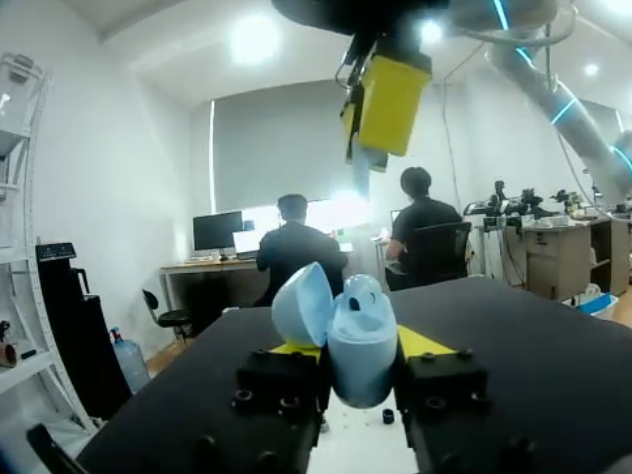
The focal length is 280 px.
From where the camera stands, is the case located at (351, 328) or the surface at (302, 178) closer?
The case located at (351, 328)
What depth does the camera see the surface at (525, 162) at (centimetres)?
234.2 cm
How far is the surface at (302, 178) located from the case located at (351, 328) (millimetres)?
2638 mm
